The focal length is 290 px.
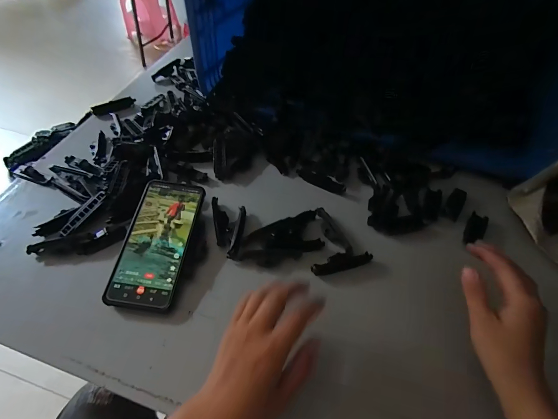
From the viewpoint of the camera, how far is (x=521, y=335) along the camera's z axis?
254mm

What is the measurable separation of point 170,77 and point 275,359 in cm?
62.9

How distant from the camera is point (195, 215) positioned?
1.283 ft

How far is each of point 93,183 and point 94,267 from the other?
0.14 metres

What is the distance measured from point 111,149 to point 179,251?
9.70 inches

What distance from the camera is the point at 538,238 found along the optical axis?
40.5 centimetres

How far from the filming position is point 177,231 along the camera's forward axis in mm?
378

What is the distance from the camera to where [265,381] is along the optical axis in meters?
0.24

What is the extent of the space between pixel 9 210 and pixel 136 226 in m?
0.21

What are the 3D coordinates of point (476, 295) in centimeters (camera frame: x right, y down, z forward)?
(19.6, 8.5, 28.9)

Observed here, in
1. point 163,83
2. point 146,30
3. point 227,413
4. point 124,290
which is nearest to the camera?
point 227,413

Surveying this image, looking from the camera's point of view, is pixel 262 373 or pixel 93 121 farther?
pixel 93 121

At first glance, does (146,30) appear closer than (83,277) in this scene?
No

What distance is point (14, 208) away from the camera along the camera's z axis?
42.4 centimetres

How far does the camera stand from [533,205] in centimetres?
43.1

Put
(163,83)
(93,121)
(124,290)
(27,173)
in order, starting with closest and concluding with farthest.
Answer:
(124,290)
(27,173)
(93,121)
(163,83)

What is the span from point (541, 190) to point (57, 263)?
692 mm

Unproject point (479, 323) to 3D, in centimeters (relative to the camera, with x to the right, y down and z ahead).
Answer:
(19.0, 10.8, 27.6)

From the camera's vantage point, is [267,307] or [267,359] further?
[267,307]

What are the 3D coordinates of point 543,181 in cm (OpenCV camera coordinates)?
(39.2, -4.1, 43.0)

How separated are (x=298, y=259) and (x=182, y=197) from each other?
180 millimetres

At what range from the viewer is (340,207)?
0.44 m

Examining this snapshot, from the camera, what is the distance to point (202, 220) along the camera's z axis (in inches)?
15.92
